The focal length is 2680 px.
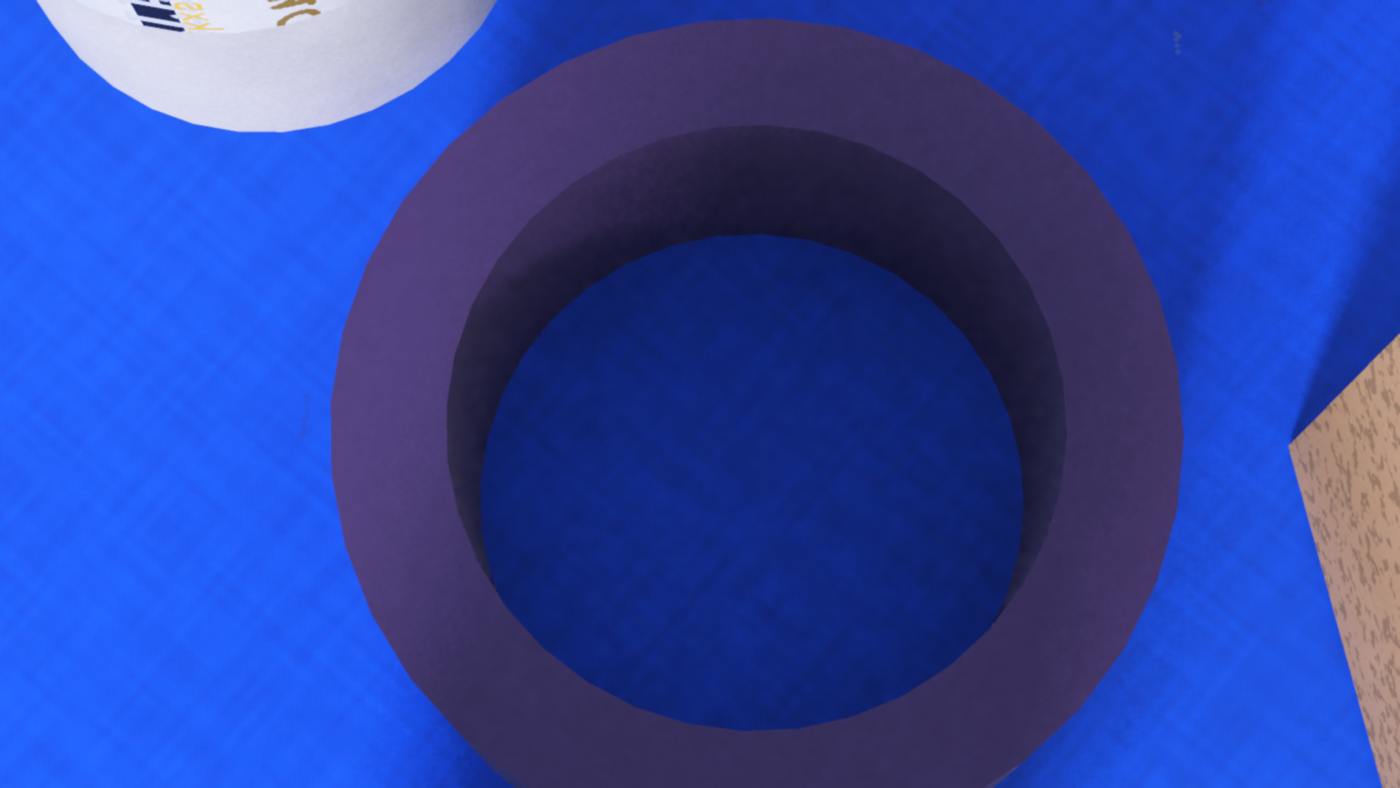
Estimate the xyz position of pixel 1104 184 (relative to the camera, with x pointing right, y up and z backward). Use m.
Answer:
(0.058, 0.030, -0.384)

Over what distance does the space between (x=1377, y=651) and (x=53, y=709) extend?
17.9 cm

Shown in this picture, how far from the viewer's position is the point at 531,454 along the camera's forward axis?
1.233ft

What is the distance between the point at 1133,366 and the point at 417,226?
0.090m

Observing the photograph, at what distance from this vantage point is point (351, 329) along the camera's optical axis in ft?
1.084

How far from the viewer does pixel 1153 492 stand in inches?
12.80

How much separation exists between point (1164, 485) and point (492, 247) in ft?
0.288

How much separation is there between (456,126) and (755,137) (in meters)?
0.063

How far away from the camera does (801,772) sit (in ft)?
1.042

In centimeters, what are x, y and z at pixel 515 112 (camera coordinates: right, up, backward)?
(-2.3, 3.5, -33.7)

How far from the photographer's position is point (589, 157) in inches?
13.20

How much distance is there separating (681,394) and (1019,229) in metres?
0.065

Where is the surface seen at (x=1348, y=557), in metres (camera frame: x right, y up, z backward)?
(0.086, -0.022, -0.356)

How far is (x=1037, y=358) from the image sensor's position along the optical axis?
34.3 centimetres

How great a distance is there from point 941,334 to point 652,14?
0.063 meters

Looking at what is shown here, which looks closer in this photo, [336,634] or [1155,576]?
[1155,576]

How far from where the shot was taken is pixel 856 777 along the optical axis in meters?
0.318

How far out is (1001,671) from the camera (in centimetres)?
32.0

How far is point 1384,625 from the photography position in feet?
1.134

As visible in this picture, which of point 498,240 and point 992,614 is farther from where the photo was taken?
point 992,614
